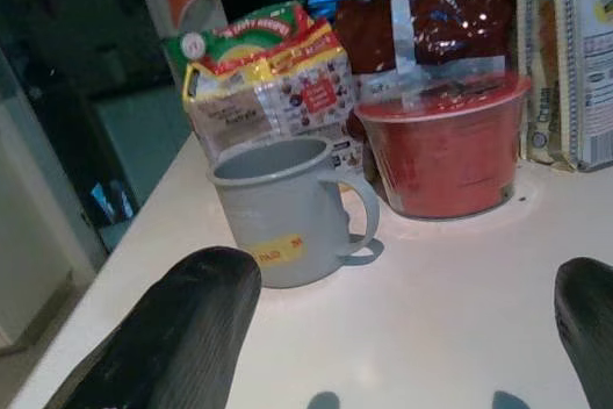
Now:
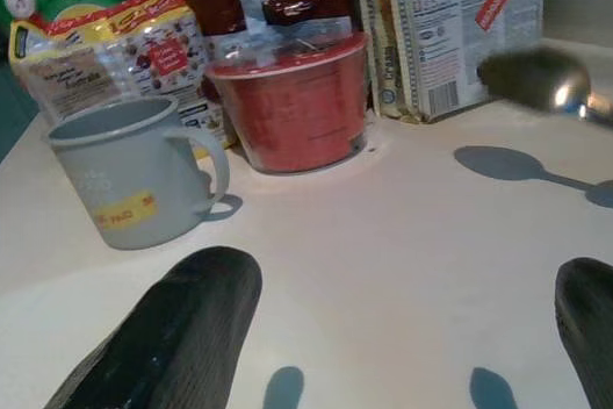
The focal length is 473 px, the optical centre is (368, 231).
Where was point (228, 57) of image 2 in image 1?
[375, 96]
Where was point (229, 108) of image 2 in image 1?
[374, 149]
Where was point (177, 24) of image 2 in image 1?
[330, 64]
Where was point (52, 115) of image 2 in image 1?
[211, 149]
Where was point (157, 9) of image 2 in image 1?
[313, 50]
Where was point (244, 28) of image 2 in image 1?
[393, 67]
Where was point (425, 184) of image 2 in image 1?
[590, 245]
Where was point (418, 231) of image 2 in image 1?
hidden
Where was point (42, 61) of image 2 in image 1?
[209, 99]
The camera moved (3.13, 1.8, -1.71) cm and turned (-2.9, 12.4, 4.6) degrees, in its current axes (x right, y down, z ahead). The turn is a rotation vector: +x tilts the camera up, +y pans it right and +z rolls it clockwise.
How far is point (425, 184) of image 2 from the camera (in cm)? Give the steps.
Match in image 1: (590, 245)
Lens distortion: small
Without the rotation = (590, 245) rotated by (2.9, -12.4, -4.6) degrees = (475, 208)
Parallax in x = 475 - 425 = 50 px
Pixels from centre = 475 - 368 = 107 px
Depth = (focal length × move right - pixels from centre × move ahead) / parallax = (473 × 3.13 - 107 × (-1.71)) / 50 = (1480.49 - (-182.97)) / 50 = 1663.46 / 50 = 33.3 cm
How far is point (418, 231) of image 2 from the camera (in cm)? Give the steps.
Match in image 1: hidden, so can't triangulate
Depth by eye ≈ 27.4 cm
